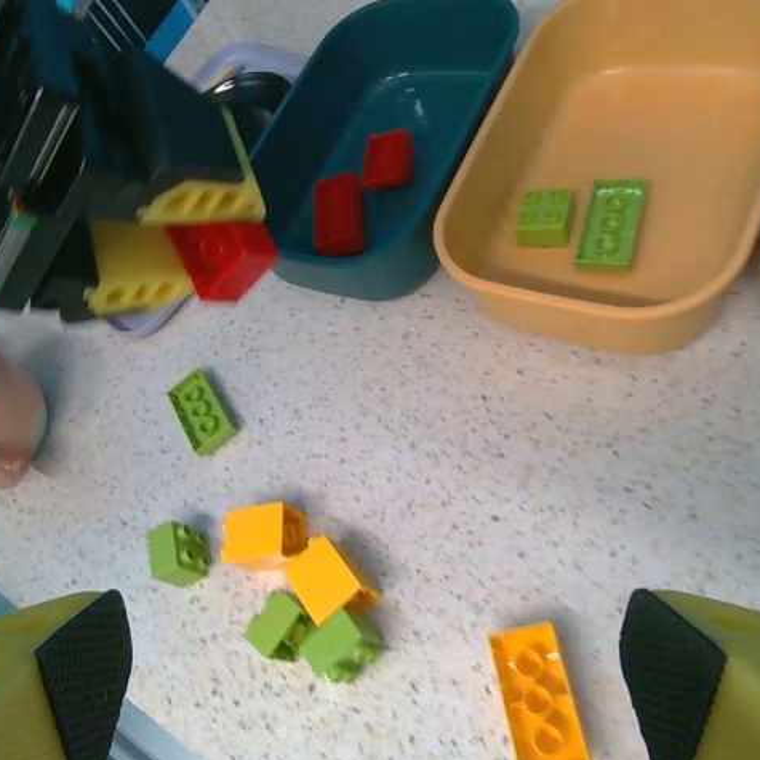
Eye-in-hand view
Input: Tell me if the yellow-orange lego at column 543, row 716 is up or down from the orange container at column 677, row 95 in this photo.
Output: down
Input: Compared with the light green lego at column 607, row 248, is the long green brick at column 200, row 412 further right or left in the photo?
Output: left
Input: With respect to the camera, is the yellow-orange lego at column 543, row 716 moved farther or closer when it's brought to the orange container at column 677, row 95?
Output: farther
